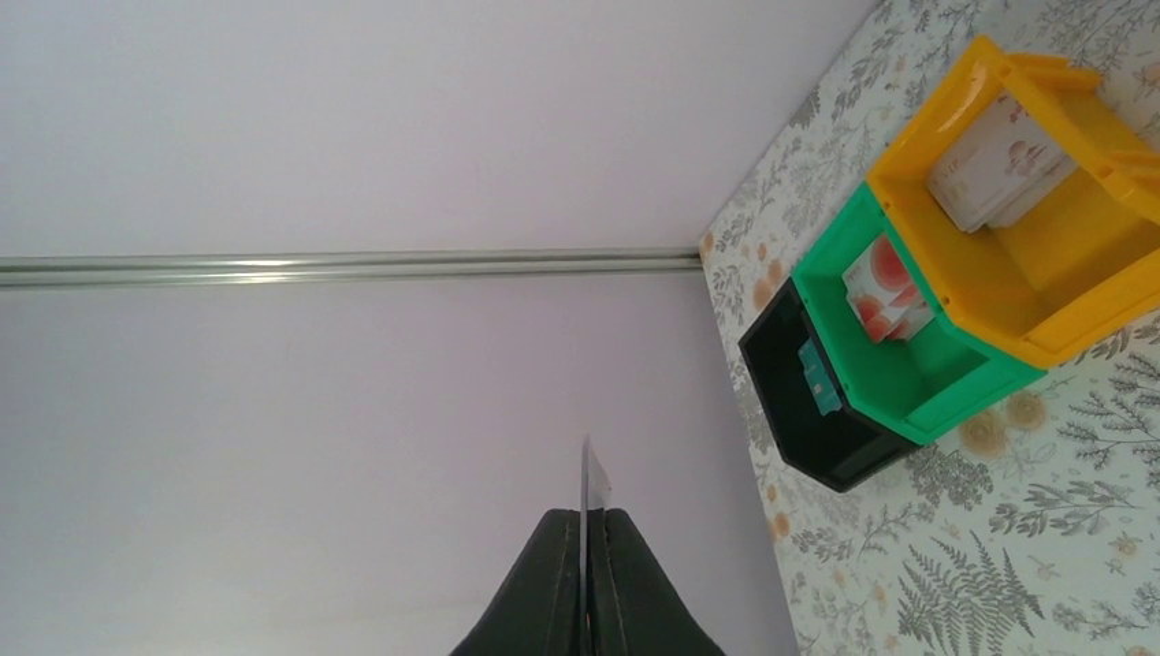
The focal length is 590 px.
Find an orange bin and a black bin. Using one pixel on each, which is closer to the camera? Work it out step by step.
Orange bin: pixel (1041, 283), depth ≈ 40.3 cm
Black bin: pixel (835, 444), depth ≈ 58.7 cm
Depths: 40.3 < 58.7
Closer: orange bin
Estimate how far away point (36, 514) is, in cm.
61.9
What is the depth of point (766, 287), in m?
0.736
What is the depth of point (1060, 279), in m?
0.392
